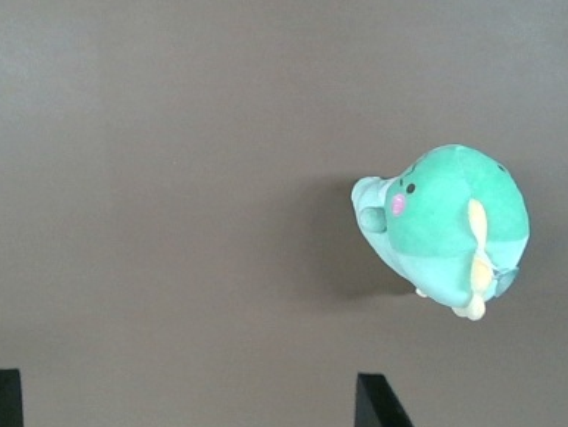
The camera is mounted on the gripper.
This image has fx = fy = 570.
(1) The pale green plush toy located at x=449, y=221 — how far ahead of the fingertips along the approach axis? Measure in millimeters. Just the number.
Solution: 244
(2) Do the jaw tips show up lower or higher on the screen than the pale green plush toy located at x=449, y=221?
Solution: lower
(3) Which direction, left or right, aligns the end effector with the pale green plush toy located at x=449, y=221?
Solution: right
